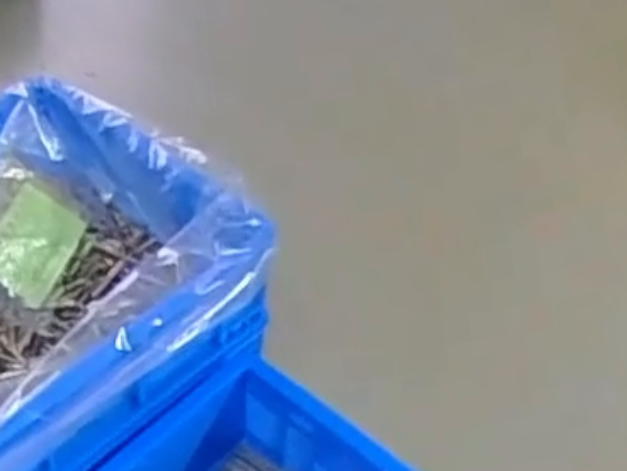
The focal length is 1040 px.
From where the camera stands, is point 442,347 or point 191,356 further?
point 442,347

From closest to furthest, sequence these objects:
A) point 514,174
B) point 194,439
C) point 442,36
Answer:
1. point 194,439
2. point 442,36
3. point 514,174

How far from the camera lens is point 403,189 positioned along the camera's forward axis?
5.944 feet

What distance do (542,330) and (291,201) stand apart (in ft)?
1.950

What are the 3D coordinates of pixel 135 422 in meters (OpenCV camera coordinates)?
(-0.143, 0.150, 0.818)

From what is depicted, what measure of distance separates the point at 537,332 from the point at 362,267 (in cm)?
40.4

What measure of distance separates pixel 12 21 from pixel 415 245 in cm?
77.5

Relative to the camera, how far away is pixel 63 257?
88.0 cm

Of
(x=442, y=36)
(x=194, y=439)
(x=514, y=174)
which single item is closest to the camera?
(x=194, y=439)

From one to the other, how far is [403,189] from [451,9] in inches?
12.47

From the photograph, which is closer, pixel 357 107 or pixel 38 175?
pixel 38 175

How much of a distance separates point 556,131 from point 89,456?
1.219m

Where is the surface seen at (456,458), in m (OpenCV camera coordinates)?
(0.290, 0.451, 2.076)

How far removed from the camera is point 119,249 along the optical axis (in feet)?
2.965

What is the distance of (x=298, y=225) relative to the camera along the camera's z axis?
178.0 centimetres

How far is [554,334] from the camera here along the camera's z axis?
79.52 inches

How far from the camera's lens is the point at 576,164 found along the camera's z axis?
1.840 meters

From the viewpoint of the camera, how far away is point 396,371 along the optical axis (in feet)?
6.502

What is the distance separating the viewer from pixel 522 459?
81.26 inches

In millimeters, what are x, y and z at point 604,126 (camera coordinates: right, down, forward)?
(492, -182, 1803)

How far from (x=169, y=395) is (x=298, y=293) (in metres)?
0.999

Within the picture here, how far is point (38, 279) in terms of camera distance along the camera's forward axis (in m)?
0.859

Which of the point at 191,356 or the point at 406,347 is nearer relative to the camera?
the point at 191,356
